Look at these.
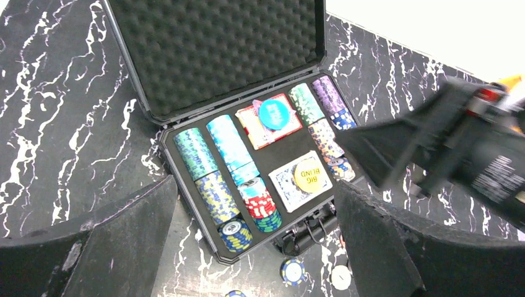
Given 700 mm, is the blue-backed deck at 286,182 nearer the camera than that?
Yes.
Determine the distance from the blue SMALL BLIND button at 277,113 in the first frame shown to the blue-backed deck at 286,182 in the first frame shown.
Best guess: 107 mm.
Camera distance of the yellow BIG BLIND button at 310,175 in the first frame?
405 mm from the camera.
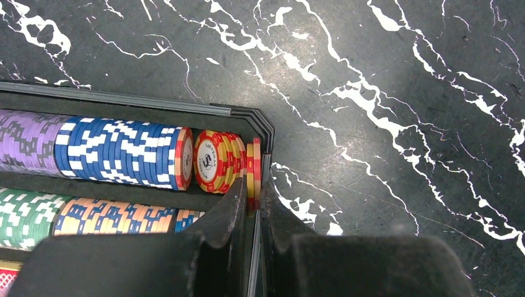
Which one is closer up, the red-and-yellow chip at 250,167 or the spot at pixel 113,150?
Should be the red-and-yellow chip at 250,167.
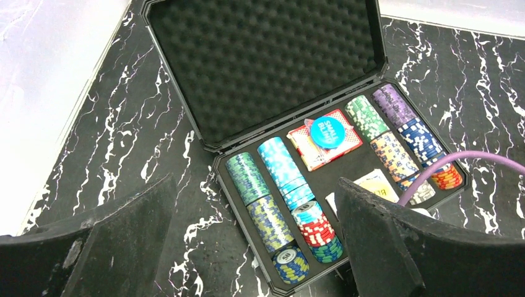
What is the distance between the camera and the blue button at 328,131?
380 mm, roughly.
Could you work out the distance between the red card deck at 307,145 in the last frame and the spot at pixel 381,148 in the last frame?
108 mm or so.
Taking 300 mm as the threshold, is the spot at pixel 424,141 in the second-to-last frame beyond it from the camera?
No.
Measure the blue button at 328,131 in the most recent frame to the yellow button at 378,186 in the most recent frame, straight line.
Roughly 100 mm.
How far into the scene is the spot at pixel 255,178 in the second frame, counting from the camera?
127 mm.
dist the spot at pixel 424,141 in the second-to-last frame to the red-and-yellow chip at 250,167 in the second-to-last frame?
I get 158 mm.
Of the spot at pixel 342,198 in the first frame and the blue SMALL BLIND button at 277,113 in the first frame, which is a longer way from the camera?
Farther: the blue SMALL BLIND button at 277,113 in the first frame
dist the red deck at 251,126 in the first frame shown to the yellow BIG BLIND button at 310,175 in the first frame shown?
Around 114 mm.
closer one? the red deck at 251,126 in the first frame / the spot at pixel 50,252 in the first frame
Closer: the spot at pixel 50,252 in the first frame
